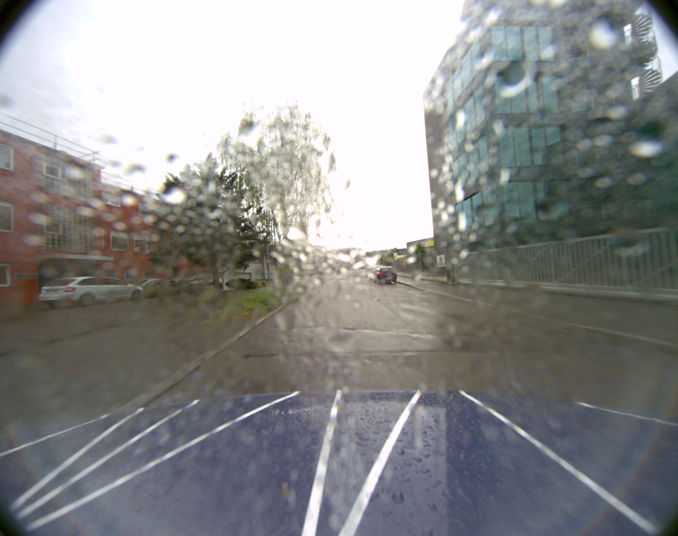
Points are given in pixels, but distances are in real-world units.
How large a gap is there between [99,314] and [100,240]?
10.7 metres

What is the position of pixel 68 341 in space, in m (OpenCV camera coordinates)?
(-6.42, 1.67, 5.61)

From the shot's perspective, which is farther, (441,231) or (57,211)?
(441,231)

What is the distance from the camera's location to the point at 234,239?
14347 millimetres

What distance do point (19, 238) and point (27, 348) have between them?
1374cm

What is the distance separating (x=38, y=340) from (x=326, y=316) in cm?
721

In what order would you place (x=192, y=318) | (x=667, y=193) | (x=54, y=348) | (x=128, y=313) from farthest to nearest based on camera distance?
(x=667, y=193) → (x=128, y=313) → (x=192, y=318) → (x=54, y=348)

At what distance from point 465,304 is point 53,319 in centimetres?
1562

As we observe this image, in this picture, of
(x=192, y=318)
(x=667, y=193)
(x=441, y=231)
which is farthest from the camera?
(x=441, y=231)

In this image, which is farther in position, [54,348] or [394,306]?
[394,306]

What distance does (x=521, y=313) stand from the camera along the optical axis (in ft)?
24.0

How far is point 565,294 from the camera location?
896 centimetres

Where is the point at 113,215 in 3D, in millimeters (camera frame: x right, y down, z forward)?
(-18962, -4652, 19903)

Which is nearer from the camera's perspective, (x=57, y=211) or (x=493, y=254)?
(x=493, y=254)

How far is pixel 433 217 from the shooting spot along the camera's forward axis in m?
27.1

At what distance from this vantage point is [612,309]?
724cm

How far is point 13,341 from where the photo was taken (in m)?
5.59

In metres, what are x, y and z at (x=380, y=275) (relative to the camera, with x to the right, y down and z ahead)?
(3.46, 0.45, 20.31)

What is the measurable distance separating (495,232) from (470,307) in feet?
38.8

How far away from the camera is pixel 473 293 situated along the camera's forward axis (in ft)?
39.7

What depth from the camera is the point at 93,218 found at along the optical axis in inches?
643

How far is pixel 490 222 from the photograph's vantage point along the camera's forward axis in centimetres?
1869

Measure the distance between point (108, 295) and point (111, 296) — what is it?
0.15m
